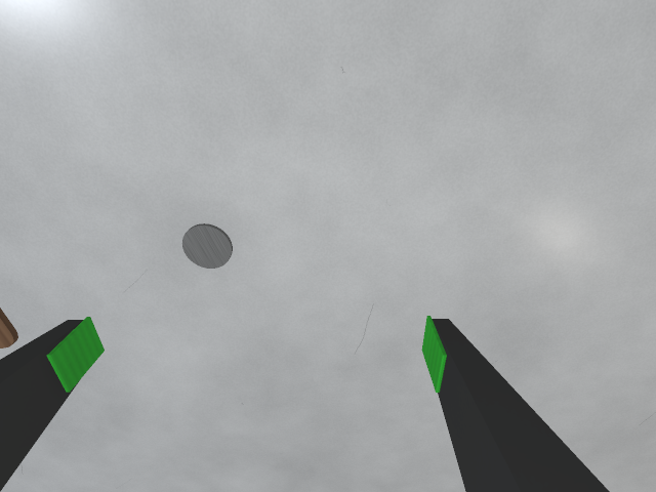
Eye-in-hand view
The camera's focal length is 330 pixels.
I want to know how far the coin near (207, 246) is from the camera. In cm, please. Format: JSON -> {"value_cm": 12.8}
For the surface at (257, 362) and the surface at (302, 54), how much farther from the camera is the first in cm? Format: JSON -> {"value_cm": 6.0}
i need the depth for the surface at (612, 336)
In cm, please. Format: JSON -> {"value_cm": 14.9}
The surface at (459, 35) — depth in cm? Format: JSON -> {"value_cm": 9.7}
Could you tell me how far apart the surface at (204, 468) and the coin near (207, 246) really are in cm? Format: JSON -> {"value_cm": 15.8}
